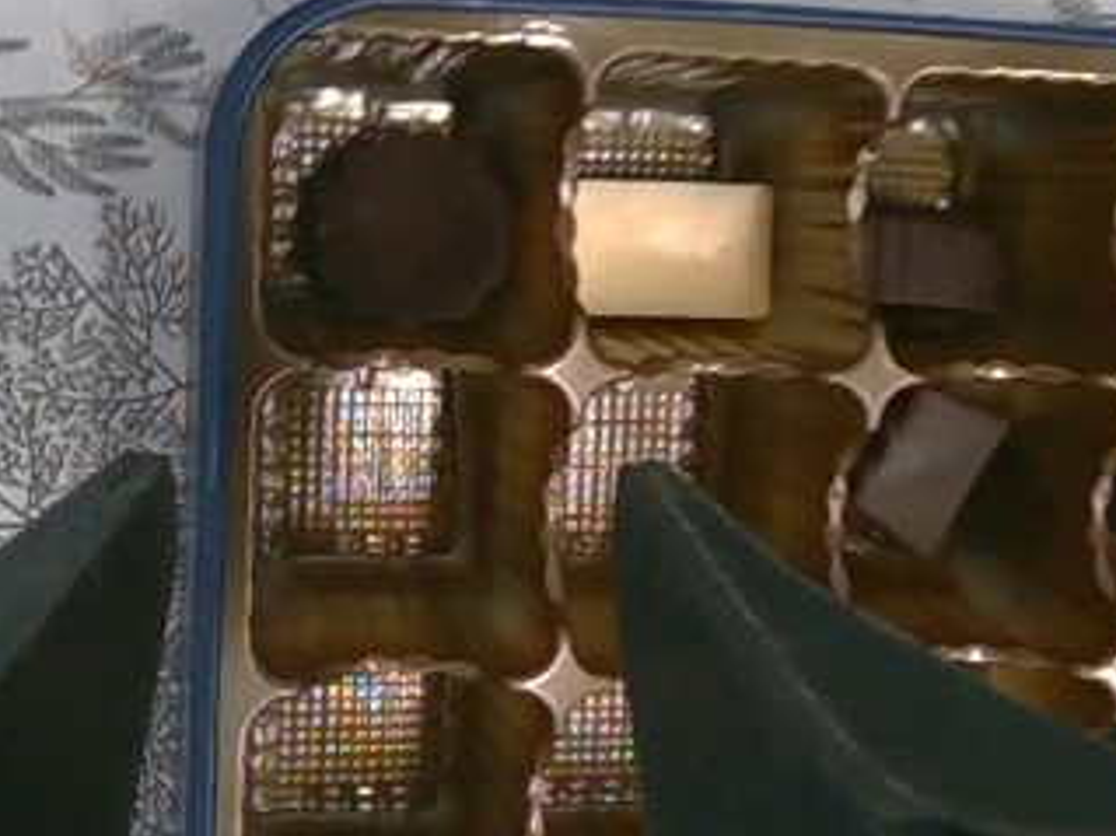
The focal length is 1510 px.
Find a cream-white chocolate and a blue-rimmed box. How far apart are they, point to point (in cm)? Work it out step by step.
Cream-white chocolate: pixel (673, 236), depth ~ 22.8 cm
Blue-rimmed box: pixel (414, 820), depth ~ 24.1 cm
Gap in the image plane ~ 10.1 cm
Depth gap = 24.1 - 22.8 = 1.3 cm
Distance = sqrt(gap in the image plane**2 + depth gap**2) = sqrt(10.1**2 + 1.3**2) = 10.2 cm
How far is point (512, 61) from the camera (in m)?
0.204
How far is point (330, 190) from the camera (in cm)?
22.7
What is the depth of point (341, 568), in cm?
24.1
